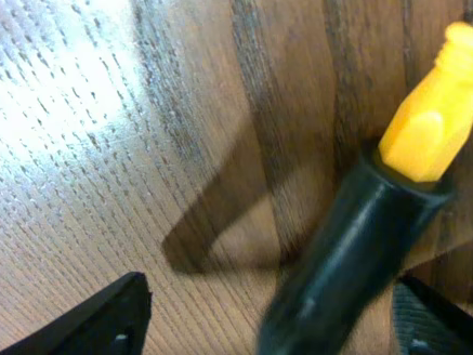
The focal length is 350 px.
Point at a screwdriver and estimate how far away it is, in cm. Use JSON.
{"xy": [395, 189], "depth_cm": 6.5}
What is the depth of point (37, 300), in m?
0.125
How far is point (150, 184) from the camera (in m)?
0.086
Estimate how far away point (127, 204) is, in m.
0.091
